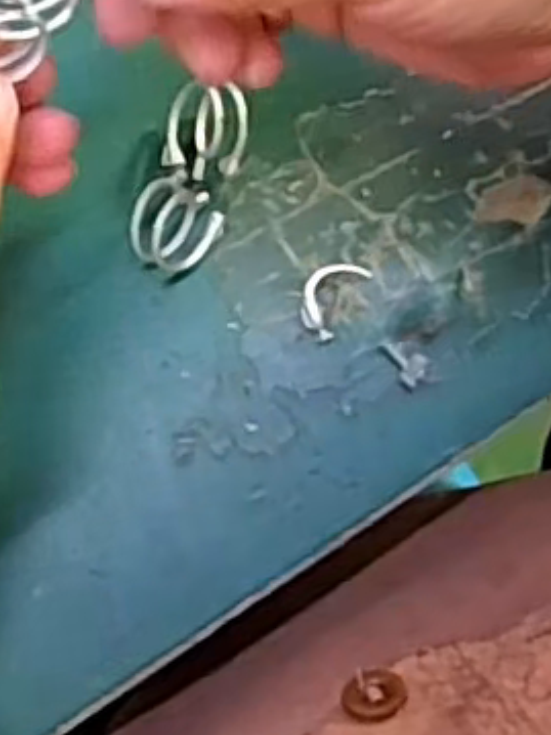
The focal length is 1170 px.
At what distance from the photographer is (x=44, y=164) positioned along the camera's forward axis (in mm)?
244

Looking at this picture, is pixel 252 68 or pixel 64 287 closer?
pixel 252 68

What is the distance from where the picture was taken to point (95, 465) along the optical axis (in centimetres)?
31.7

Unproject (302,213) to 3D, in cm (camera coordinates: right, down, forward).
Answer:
(0.7, -4.4, 32.8)

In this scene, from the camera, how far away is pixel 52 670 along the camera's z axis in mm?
306

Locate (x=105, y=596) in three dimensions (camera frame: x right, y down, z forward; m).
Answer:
(-0.044, 0.058, 0.311)

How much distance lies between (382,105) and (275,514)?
0.119 meters

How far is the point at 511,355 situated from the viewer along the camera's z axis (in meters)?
0.325

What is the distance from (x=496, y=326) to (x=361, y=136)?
0.065 meters

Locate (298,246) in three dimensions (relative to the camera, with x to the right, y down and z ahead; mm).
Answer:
(6, -34, 327)

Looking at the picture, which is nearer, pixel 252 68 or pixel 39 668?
pixel 252 68

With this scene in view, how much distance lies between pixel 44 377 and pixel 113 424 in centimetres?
2.3

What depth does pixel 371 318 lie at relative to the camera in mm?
324

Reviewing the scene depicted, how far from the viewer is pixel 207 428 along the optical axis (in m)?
0.319

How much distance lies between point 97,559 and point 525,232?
5.75 inches

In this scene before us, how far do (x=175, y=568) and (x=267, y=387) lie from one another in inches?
2.06

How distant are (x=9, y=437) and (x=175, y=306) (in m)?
0.057

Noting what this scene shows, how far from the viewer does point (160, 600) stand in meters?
0.311

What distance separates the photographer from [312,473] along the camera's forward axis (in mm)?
318

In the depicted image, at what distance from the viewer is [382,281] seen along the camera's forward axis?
0.326 m
